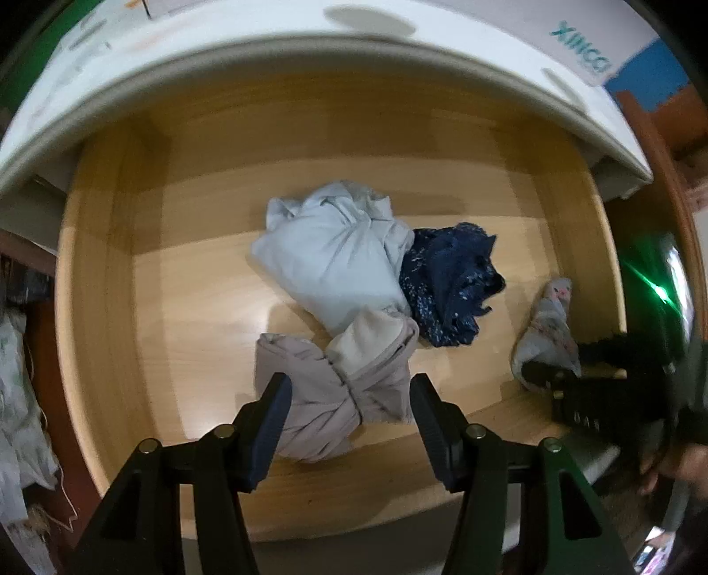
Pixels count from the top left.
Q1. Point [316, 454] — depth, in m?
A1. 0.132

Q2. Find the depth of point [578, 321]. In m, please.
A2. 0.203

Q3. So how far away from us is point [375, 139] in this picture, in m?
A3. 0.196

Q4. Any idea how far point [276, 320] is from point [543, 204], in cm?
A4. 28.4

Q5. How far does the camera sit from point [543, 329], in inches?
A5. 7.1

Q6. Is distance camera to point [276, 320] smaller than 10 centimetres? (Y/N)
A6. N

